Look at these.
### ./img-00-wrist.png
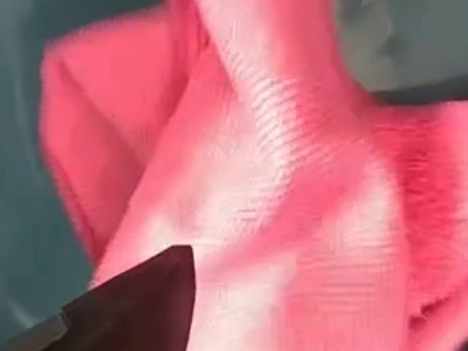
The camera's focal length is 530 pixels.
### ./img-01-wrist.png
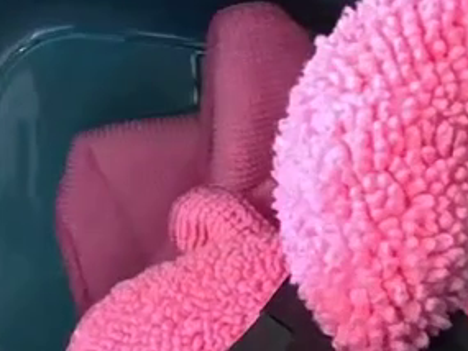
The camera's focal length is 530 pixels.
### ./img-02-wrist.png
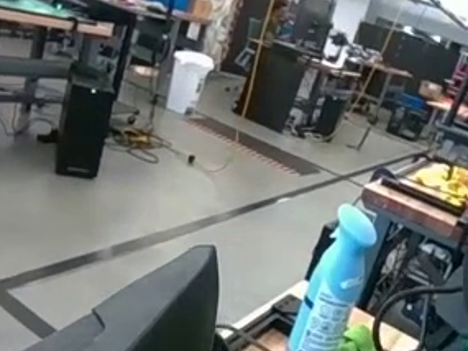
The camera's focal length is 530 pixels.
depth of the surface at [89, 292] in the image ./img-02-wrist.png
2326 millimetres
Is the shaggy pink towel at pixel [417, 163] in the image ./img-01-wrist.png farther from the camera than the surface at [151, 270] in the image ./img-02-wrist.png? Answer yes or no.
No
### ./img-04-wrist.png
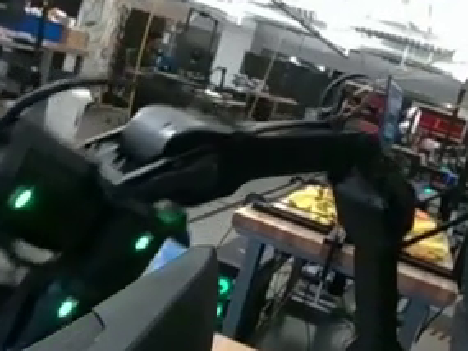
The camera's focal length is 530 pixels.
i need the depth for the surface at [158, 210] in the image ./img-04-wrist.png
345 millimetres
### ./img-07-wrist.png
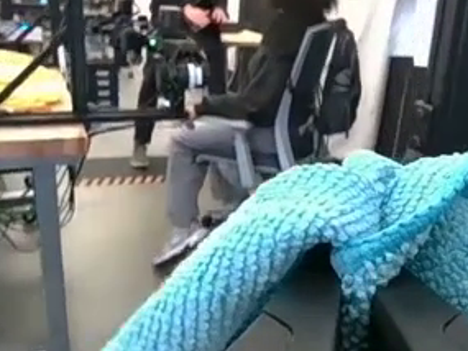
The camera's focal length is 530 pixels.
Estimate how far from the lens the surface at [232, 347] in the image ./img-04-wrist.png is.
900 millimetres
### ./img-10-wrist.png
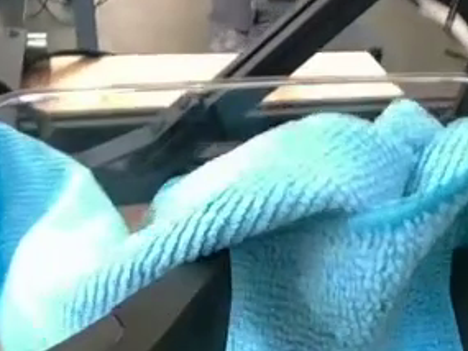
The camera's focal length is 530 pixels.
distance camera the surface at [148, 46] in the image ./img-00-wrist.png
178 millimetres
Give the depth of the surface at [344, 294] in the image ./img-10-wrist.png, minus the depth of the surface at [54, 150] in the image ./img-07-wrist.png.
-1210 millimetres
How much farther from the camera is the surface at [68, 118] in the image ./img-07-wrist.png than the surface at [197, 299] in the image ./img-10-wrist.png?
1350 millimetres
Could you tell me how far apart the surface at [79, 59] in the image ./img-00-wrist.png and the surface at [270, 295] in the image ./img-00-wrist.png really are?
99 millimetres
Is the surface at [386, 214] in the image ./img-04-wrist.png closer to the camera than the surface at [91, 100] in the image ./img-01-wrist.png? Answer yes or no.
No
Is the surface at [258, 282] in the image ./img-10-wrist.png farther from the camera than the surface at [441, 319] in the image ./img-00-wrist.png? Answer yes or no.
No
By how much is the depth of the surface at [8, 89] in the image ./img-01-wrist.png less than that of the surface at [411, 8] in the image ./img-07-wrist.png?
2715 millimetres
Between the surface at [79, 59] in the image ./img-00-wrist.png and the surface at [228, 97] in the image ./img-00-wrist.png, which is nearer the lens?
The surface at [228, 97] in the image ./img-00-wrist.png
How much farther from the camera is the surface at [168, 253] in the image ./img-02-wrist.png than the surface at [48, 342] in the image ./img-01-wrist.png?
2638 millimetres
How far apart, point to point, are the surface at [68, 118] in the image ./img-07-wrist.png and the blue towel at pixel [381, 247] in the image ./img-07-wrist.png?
1428 millimetres
